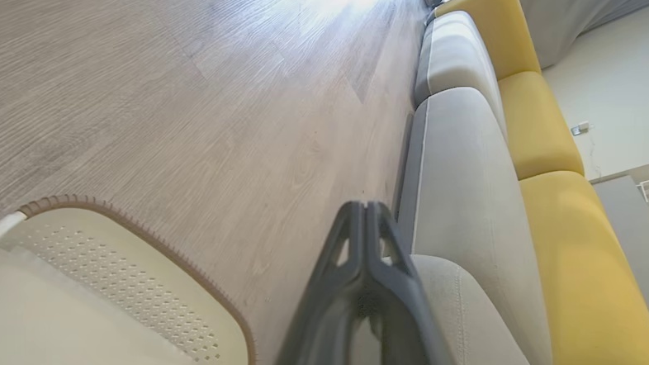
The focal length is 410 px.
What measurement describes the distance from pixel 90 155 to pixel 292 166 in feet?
1.43

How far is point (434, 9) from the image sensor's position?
2867 millimetres

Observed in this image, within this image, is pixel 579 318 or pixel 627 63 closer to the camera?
pixel 579 318

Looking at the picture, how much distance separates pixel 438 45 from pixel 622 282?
4.878 feet

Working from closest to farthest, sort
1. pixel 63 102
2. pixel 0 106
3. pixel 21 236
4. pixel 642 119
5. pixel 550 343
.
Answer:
pixel 21 236
pixel 0 106
pixel 63 102
pixel 550 343
pixel 642 119

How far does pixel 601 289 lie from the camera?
4.243ft

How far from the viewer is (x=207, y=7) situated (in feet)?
2.75

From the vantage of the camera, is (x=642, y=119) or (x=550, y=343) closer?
(x=550, y=343)

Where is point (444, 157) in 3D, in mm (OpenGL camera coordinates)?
(406, 85, -1339)

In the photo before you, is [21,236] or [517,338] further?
[517,338]

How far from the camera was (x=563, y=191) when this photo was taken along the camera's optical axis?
1714 mm

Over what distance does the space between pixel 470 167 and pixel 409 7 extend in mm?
1774

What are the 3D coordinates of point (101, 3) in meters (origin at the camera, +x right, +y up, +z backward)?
(-0.333, 0.269, -0.630)

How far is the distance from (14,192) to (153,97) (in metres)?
0.25

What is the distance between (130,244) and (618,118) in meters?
2.84

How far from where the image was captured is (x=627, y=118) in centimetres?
228.3

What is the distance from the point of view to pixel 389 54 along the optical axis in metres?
1.85

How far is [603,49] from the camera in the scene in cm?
302.6

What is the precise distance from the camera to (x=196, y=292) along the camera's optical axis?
0.45 m

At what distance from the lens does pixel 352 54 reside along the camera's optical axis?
145.5 centimetres

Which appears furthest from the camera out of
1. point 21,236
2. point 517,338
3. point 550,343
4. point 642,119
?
point 642,119

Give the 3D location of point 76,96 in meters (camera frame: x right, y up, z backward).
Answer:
(-0.322, 0.113, -0.559)

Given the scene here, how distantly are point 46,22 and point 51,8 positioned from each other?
0.085 feet
